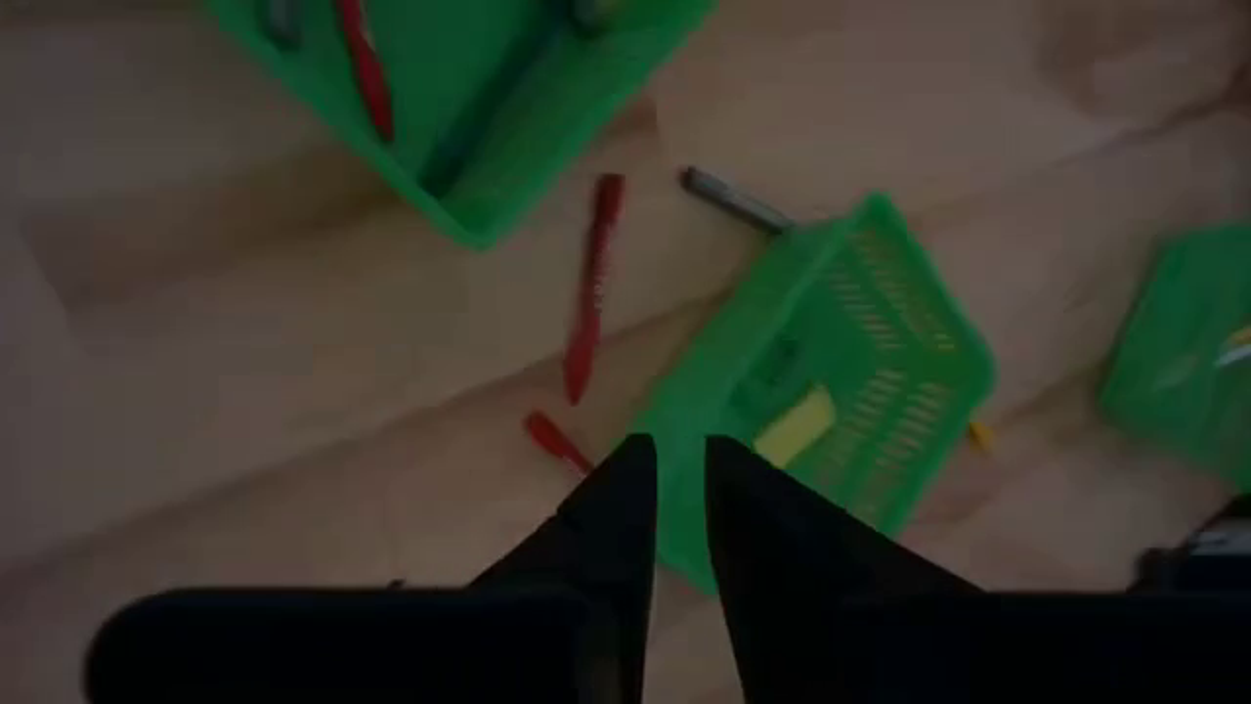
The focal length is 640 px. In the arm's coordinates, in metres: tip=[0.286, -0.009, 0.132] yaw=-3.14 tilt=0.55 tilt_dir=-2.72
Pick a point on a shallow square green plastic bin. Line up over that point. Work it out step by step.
Shallow square green plastic bin: pixel (841, 319)
Spot straight below the gripper: (470, 365)
Error right in the picture ≈ 0.172 m
Error up in the picture ≈ 0.011 m
Picture right, in the arm's axes = (cos(yaw), sin(yaw)) = (cos(-3.14), sin(-3.14)) = (-1.000, -0.002)
Picture up, in the arm's axes = (-sin(yaw), cos(yaw)) = (0.002, -1.000)
Move = error right * picture right + error up * picture up = 0.172 * (-1.000, -0.002) + 0.011 * (0.002, -1.000) = (-0.172, -0.011) m
Target = tip + move = (0.286, -0.009) + (-0.172, -0.011) = (0.114, -0.020) m
Distance to move = sqrt((-0.172)^2 + (-0.011)^2) = 0.172 m
Lined up to begin with (within 0.02 m)? 0.172 >= 0.02, so no
